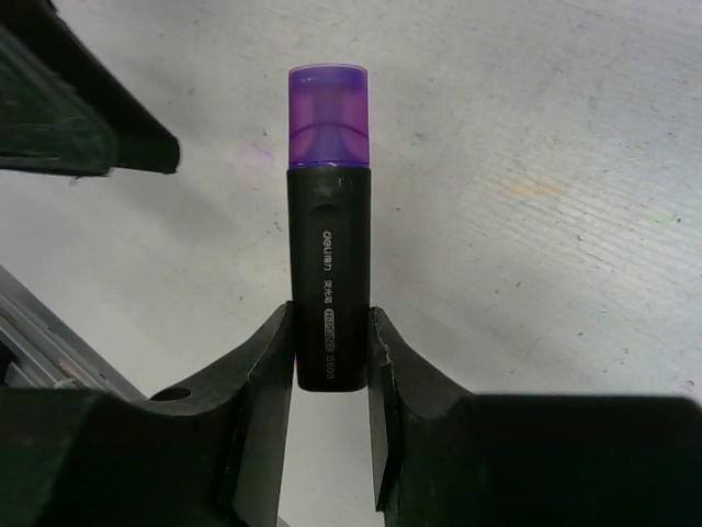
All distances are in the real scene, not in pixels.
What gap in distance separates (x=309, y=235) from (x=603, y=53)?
161 millimetres

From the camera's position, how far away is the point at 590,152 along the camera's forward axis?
0.628ft

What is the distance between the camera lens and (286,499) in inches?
10.14

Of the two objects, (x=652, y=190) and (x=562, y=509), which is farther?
(x=652, y=190)

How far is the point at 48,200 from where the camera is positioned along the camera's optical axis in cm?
34.0

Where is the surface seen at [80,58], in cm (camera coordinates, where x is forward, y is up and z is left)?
(17.1, 8.5, 10.9)

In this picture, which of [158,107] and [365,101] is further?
[158,107]

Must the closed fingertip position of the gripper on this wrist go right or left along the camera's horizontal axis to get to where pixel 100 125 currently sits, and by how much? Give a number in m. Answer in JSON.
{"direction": "left", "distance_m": 0.063}

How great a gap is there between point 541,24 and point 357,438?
0.750 ft

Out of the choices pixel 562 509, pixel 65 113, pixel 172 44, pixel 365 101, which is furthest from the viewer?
pixel 172 44

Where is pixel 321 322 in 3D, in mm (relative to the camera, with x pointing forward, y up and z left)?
(140, -17, 10)

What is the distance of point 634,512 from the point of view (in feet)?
0.097

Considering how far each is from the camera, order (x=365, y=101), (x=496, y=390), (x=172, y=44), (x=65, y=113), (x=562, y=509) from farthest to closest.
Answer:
(x=172, y=44) → (x=496, y=390) → (x=365, y=101) → (x=65, y=113) → (x=562, y=509)

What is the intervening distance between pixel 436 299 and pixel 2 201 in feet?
1.239

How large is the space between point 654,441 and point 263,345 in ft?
0.282

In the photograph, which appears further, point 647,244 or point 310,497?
point 310,497

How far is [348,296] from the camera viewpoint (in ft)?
0.455

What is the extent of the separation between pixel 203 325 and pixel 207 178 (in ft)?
0.313

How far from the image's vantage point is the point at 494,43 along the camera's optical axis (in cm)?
20.6

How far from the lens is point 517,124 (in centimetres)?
20.3

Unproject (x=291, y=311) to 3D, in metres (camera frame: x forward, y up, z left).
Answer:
(0.139, -0.013, 0.019)

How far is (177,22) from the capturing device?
28.4 centimetres

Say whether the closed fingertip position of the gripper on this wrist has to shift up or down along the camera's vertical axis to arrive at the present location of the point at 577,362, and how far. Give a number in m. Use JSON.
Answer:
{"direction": "down", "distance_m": 0.026}

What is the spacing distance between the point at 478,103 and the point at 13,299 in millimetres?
400

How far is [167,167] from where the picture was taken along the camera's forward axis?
0.184 metres

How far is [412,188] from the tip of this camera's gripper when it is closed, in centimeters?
10.2

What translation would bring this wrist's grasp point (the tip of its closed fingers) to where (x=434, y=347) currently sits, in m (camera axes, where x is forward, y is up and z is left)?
(0.072, -0.023, -0.049)
